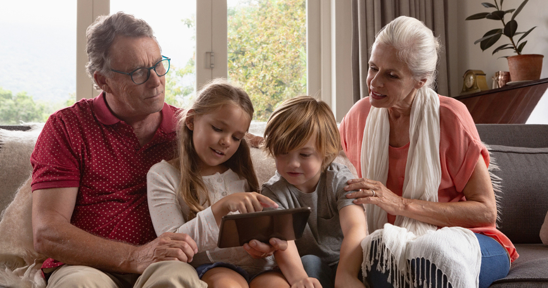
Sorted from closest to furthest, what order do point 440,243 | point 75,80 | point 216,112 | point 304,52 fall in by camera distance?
point 440,243
point 216,112
point 75,80
point 304,52

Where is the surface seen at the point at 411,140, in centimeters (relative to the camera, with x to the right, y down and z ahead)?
(51, -1, 161)

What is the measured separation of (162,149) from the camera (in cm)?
151

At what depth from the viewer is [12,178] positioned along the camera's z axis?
1.50 metres

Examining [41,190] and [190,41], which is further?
[190,41]

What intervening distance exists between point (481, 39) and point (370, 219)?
1.87 meters

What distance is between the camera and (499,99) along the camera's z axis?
2.71m

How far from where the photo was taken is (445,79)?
340 centimetres

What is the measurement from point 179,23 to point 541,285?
9.08ft

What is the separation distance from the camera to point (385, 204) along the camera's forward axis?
56.4 inches

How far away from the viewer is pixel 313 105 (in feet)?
4.66

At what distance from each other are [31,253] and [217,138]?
0.69m

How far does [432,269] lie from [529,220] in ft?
2.86

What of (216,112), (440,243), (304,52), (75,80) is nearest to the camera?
(440,243)

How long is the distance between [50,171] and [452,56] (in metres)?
3.22

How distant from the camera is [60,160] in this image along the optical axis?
130 centimetres

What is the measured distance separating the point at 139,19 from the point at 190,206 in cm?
66

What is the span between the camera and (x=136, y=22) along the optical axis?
145 cm

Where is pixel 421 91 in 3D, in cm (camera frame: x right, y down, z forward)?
(57, -20, 167)

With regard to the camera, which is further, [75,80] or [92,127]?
[75,80]

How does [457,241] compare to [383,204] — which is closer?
[457,241]

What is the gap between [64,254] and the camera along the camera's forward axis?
1205 millimetres

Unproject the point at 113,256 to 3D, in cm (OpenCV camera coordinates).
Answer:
(-44, 31, 118)
